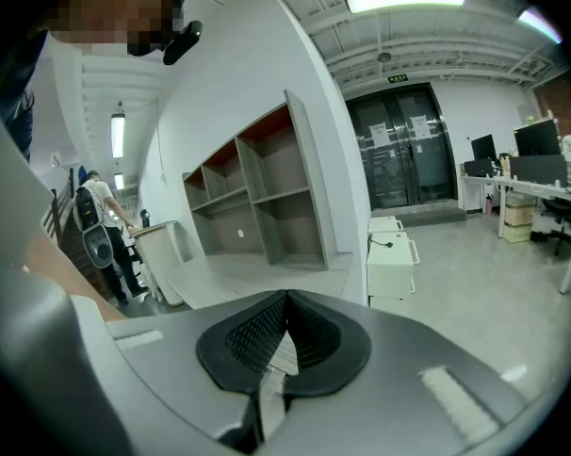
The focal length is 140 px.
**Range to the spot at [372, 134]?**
215.4cm

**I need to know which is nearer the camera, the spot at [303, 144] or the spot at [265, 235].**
the spot at [303, 144]

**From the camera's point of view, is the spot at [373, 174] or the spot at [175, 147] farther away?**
the spot at [373, 174]

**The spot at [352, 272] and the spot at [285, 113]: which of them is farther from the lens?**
the spot at [352, 272]

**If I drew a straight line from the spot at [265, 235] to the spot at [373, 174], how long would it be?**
281.2cm

